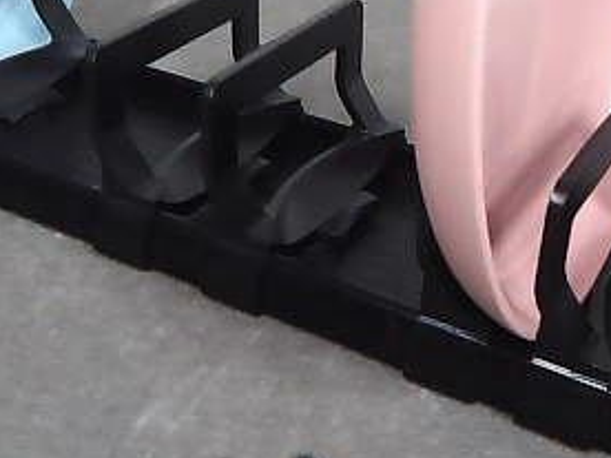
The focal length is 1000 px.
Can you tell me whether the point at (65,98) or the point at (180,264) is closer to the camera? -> The closer one is the point at (180,264).
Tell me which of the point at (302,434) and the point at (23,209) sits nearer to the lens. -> The point at (302,434) is closer.
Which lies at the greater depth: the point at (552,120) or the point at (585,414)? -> The point at (552,120), it's more distant.
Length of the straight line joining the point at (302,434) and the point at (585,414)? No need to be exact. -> Straight line: 0.08 m.
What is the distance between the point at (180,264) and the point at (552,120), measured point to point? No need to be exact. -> Straight line: 0.14 m.
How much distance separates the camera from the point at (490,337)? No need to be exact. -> I'd estimate 0.30 m.
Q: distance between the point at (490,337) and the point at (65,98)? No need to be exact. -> Just about 0.24 m.
